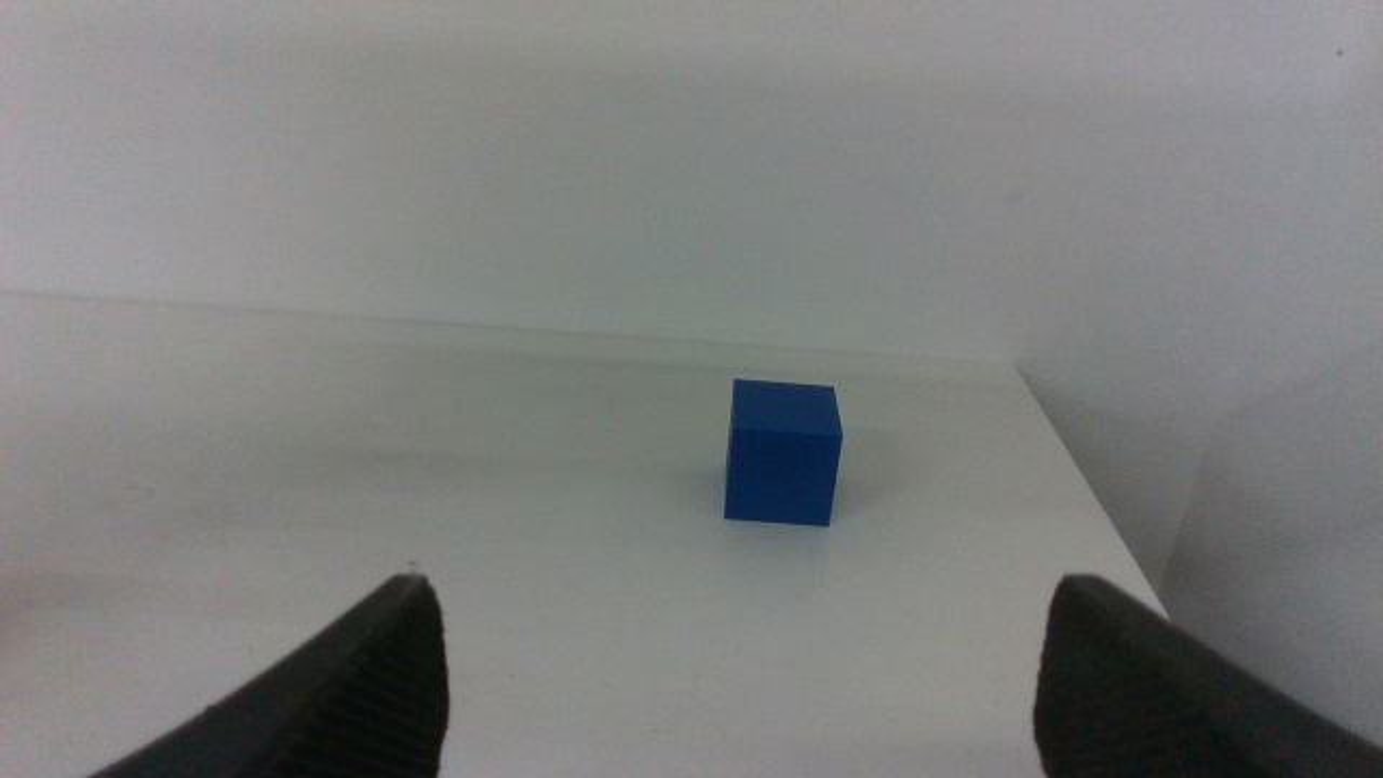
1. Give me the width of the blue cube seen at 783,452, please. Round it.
5 cm
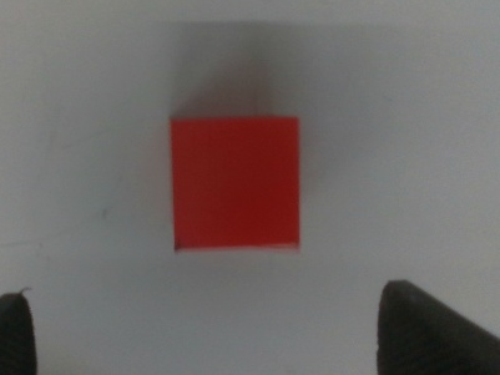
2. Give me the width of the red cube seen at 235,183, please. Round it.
5 cm
